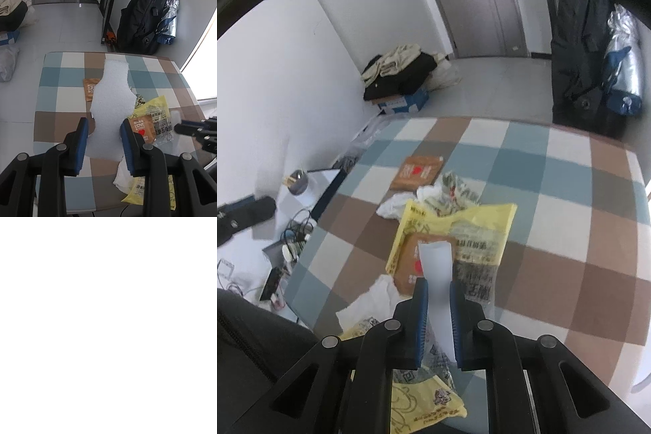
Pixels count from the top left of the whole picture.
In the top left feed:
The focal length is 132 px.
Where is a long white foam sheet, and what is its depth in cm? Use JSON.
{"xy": [112, 102], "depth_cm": 11.2}
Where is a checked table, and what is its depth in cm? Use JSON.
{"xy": [59, 94], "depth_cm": 27.7}
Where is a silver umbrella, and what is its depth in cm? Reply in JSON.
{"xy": [172, 18], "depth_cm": 39.6}
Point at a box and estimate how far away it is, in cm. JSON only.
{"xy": [5, 38], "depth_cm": 92.0}
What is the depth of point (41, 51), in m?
0.994
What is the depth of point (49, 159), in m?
0.063
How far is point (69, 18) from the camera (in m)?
1.474
